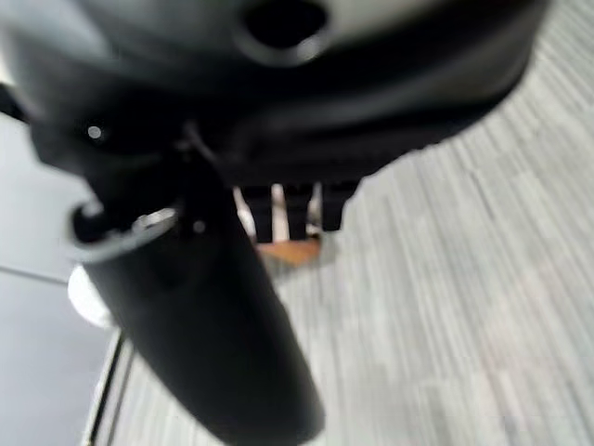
<question>is the spot at [185, 242] closer than 3.9 cm to the camera
Format: JSON</question>
<answer>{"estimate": false}</answer>
<question>Depth to the spot at [151, 159], please. Use centimetres. Format: JSON</question>
<answer>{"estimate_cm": 6.4}</answer>
<question>If I'm looking through this camera, how far away is the spot at [166, 309] (centimetres)? Format: JSON</question>
<answer>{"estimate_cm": 7.3}</answer>
<question>In this picture, how far from the camera is the spot at [220, 381] (centimetres)? Format: JSON</question>
<answer>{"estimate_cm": 8.6}</answer>
<question>depth of the spot at [187, 398]
Use centimetres. Format: JSON</question>
<answer>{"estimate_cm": 8.9}</answer>
<question>Work out how far the spot at [299, 163] is from the camera's viewpoint. Use centimetres. Format: JSON</question>
<answer>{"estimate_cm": 6.7}</answer>
